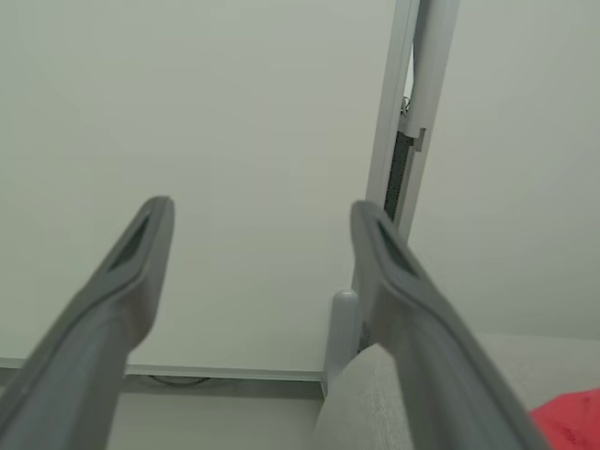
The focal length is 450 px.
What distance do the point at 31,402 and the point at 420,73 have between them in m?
0.61

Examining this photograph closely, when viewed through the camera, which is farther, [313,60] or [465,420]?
[313,60]

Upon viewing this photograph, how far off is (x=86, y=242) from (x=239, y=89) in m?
0.32

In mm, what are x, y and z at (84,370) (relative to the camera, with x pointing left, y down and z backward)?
(32, 22, -66)

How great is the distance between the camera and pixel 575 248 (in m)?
0.73

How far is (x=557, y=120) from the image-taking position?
2.085 feet

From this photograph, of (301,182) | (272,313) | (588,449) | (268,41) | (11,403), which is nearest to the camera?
(11,403)

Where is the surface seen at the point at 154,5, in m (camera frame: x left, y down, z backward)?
(0.177, -0.269, -0.516)

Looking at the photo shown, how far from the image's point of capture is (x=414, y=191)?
662 mm

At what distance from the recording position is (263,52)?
554 millimetres

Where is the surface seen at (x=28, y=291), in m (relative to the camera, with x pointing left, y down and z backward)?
(0.414, 0.102, -0.660)

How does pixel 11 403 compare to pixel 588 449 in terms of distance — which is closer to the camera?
pixel 11 403

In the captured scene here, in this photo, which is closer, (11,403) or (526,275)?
(11,403)

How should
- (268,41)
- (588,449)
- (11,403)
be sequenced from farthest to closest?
1. (268,41)
2. (588,449)
3. (11,403)

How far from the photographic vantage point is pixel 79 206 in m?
0.61

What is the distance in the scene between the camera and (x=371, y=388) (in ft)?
1.34

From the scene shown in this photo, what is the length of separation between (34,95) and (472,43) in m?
0.57

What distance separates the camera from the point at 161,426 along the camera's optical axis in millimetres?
734

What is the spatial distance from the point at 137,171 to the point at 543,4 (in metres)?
0.57

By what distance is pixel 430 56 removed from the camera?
1.913ft

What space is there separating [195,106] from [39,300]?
15.38 inches

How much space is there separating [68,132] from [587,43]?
2.289 ft

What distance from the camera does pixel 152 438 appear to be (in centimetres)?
71.0
